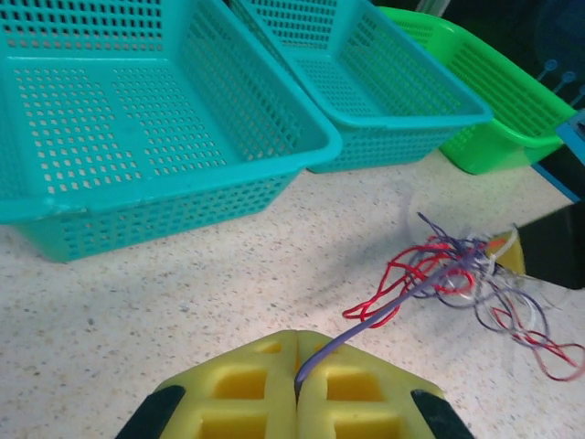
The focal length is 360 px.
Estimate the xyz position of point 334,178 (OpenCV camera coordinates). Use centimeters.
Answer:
(5.0, -4.9, 43.2)

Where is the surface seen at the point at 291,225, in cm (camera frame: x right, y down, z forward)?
(-0.1, 0.7, 36.3)

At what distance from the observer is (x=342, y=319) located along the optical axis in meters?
0.311

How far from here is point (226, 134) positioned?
1.328ft

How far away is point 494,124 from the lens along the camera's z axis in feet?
1.479

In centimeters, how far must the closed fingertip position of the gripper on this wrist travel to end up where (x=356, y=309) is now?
23.2

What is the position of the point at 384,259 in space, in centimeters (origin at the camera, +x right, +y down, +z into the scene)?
(9.6, 4.2, 37.3)

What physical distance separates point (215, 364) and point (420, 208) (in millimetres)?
418

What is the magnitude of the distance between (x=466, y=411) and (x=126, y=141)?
40.0 centimetres

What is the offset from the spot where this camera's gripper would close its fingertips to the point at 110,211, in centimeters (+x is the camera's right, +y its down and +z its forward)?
(-11.5, -3.9, 12.8)

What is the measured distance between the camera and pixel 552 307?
404 millimetres

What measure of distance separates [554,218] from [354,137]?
0.616 feet

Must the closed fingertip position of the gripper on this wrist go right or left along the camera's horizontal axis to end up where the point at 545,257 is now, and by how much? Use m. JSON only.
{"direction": "right", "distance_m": 0.182}

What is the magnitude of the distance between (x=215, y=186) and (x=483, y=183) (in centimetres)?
46.3

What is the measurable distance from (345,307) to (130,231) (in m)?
0.191

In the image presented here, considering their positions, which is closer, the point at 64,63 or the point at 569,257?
the point at 569,257

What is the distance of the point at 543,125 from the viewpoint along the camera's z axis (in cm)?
61.3

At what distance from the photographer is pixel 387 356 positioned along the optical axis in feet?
0.987

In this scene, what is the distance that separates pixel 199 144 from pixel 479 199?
390mm

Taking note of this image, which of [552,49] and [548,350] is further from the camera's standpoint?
[552,49]

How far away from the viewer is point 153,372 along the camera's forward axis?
0.239m

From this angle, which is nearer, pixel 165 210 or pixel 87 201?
pixel 87 201

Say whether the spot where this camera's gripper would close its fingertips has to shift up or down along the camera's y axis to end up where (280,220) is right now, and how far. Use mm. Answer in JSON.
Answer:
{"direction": "up", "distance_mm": 32}

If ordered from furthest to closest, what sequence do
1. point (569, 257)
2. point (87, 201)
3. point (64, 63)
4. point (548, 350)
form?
point (64, 63)
point (548, 350)
point (569, 257)
point (87, 201)

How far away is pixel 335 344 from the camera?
3.20 inches

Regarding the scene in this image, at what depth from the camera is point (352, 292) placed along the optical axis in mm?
333

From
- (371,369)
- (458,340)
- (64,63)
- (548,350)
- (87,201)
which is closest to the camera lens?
(371,369)
